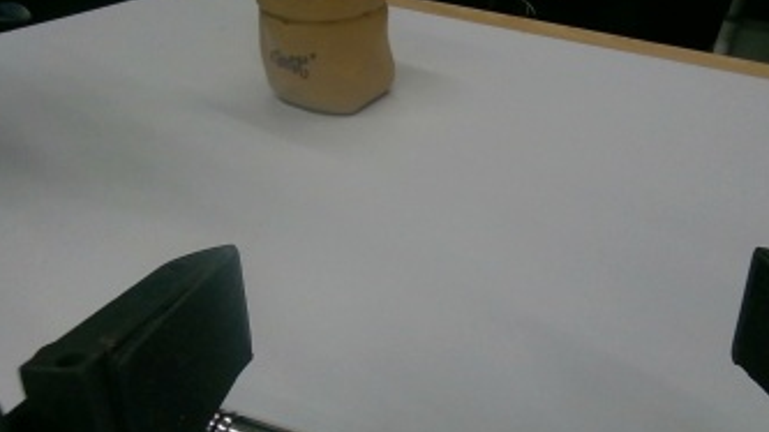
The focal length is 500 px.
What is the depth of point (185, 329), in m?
0.069
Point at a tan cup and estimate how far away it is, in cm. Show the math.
Pixel: (324, 40)
Edge pixels: (260, 44), (387, 31)
Size in pixels = sqrt((387 - 260)^2 + (44 - 31)^2) = 128 px
Real size ≈ 7.8 cm
Distance from the camera = focal length * real size / size in pixels = 500 * 7.8 / 128 = 30.5 cm
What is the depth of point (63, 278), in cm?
21.0
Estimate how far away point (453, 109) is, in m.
0.322
